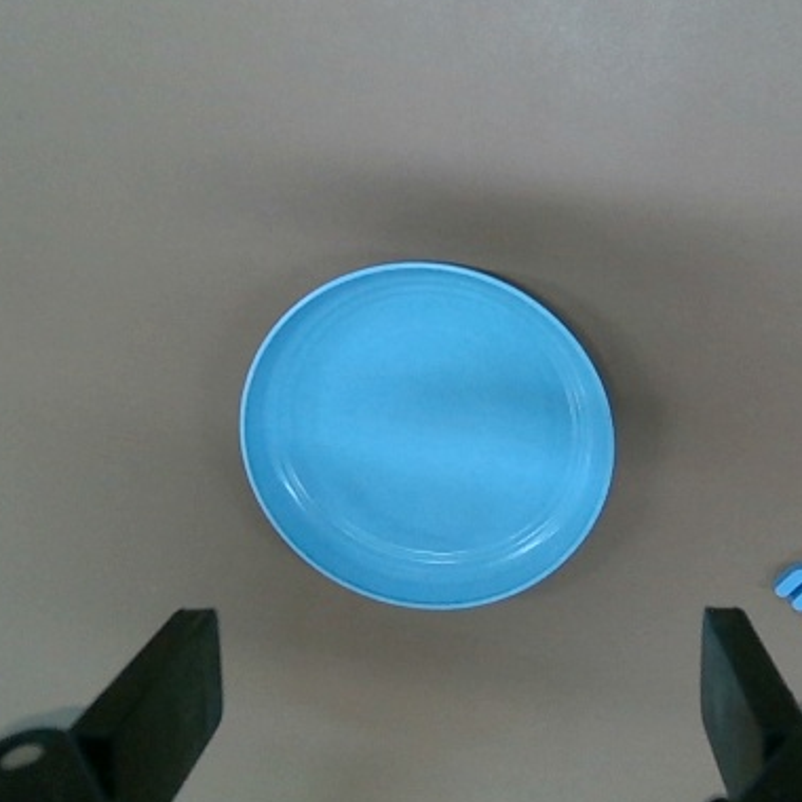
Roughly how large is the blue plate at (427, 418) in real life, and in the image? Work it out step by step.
Physical size: about 19.6 cm
Opposite edges: (241, 435), (613, 435)
Size in pixels = 613 - 241 = 372 px
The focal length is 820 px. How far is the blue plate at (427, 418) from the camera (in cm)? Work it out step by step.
Distance = focal length * physical size / size in pixels = 820 * 19.6 / 372 = 43.2 cm
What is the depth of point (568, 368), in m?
0.42
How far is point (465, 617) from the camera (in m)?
0.48
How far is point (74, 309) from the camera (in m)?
0.45
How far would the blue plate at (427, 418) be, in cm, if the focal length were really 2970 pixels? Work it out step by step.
Distance = focal length * physical size / size in pixels = 2970 * 19.6 / 372 = 156.5 cm
